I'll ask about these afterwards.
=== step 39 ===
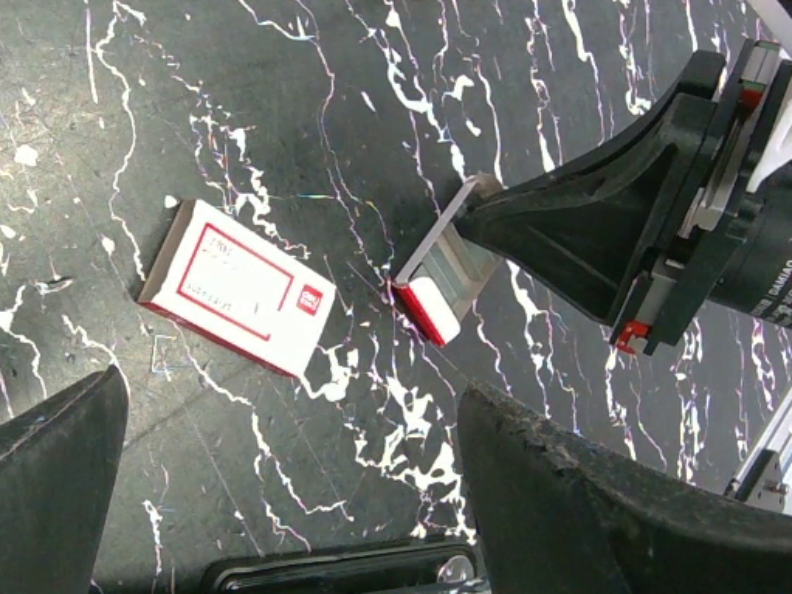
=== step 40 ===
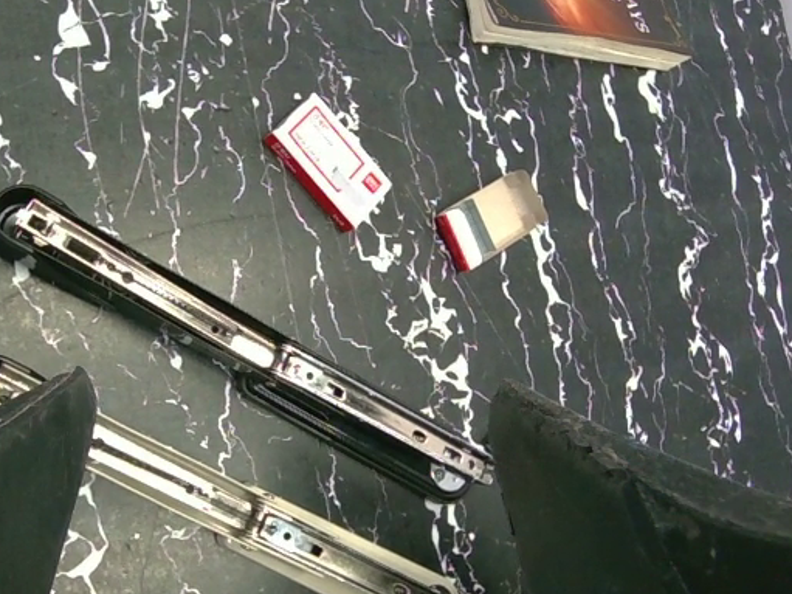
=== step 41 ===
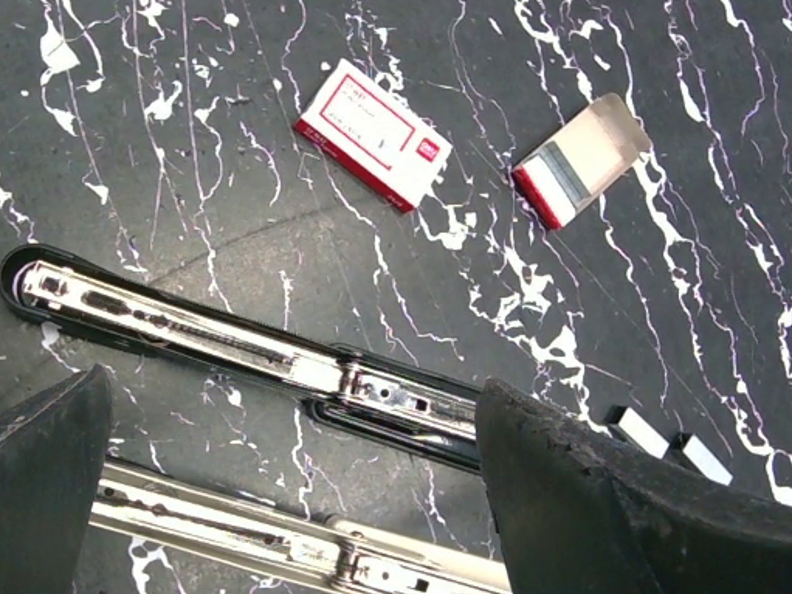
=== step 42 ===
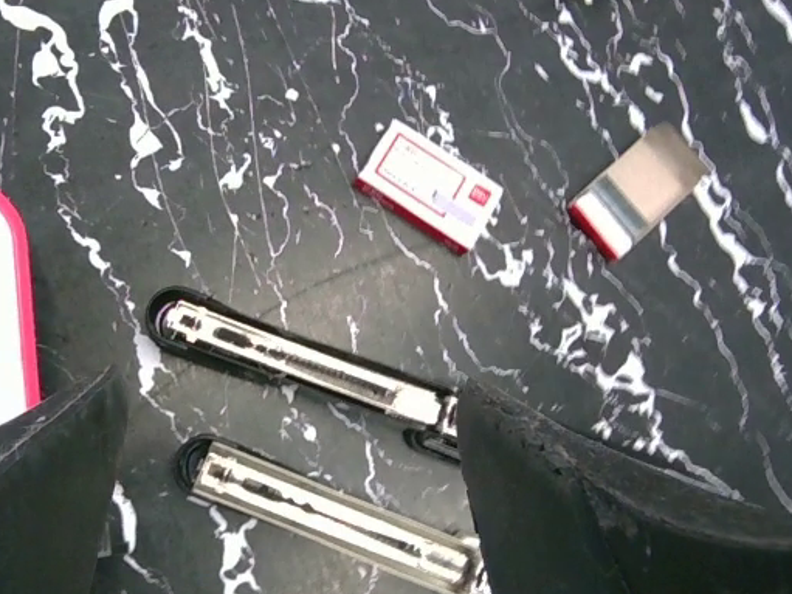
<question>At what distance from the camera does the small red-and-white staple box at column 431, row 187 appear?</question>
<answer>34.0 centimetres</answer>
